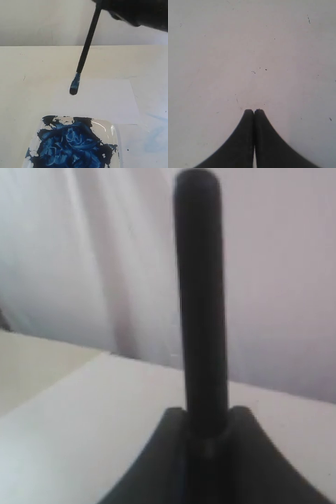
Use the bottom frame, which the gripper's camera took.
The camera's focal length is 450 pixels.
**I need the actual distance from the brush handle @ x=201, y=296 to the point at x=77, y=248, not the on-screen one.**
1.39 metres.

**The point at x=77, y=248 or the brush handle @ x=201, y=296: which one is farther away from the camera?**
The point at x=77, y=248.

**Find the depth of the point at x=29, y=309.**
2.02 metres.

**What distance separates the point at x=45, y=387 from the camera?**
1.24 metres.

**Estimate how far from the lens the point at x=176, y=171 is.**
0.93 metres.

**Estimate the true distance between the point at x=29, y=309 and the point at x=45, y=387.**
0.86 metres.

